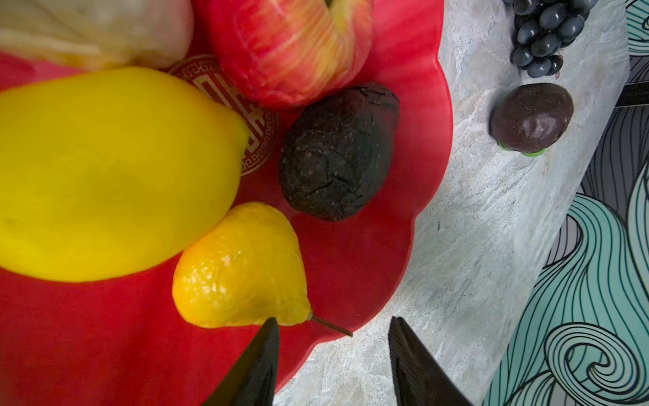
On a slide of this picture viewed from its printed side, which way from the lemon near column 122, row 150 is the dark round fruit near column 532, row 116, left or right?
right
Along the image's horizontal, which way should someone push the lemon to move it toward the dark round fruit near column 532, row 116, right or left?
right
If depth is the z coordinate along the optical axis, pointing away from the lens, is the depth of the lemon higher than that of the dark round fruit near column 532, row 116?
no
